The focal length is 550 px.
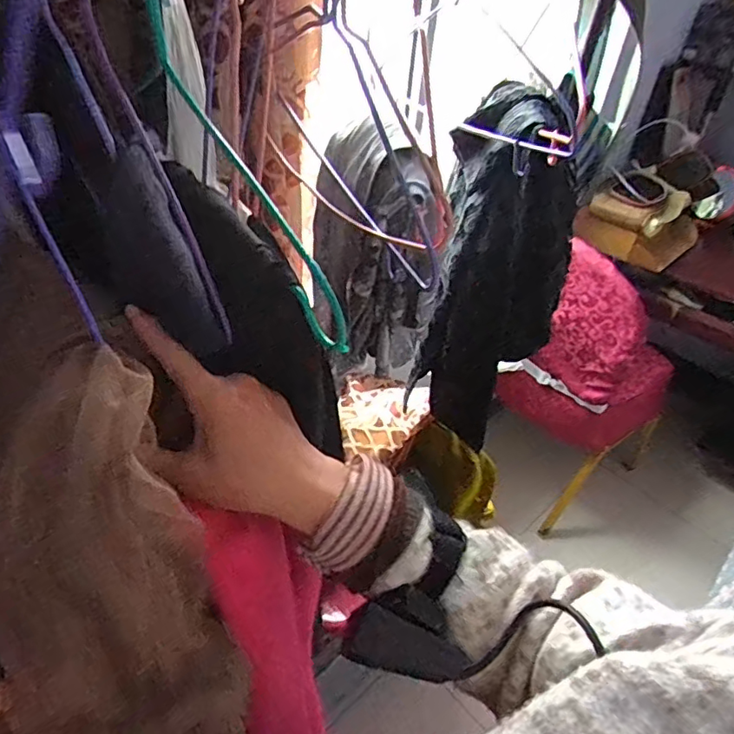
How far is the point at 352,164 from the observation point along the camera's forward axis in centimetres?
57.5

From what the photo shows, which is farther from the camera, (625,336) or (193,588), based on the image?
(625,336)

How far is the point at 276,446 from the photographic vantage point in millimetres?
337

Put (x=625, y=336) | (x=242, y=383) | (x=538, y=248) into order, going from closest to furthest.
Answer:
1. (x=242, y=383)
2. (x=538, y=248)
3. (x=625, y=336)

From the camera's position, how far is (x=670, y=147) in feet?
5.62

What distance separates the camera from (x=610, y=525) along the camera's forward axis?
1.85 meters

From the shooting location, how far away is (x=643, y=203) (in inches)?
68.21

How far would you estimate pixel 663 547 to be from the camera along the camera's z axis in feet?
6.12

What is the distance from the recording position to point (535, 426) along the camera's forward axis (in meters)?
1.76

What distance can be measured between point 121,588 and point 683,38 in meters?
1.77

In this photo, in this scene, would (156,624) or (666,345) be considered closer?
(156,624)

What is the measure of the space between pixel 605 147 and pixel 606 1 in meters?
0.23

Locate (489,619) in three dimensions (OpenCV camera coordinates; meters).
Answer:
(0.077, 0.159, 0.348)

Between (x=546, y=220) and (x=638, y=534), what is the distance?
60.94 inches

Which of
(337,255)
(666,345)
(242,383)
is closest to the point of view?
(242,383)

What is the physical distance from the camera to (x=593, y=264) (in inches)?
47.85

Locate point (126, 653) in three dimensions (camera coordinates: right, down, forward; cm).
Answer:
(-11.2, 13.4, 25.7)

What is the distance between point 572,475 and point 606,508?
0.570 ft

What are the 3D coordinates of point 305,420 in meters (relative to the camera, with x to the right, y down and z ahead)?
(-0.077, 0.068, 0.699)

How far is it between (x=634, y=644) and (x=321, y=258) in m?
0.51

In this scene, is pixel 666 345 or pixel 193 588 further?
pixel 666 345

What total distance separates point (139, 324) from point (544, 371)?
1.38 metres

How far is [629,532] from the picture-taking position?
184.3 centimetres
